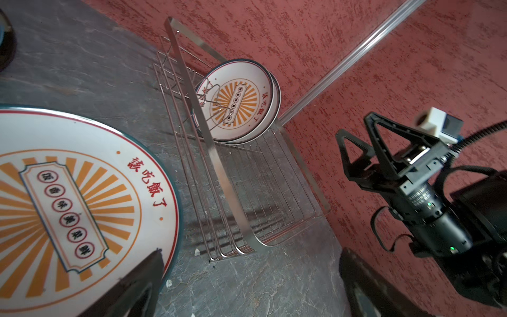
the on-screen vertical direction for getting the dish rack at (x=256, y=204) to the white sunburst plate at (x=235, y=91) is up
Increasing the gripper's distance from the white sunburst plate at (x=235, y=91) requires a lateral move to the right.
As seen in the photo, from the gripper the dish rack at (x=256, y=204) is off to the right.
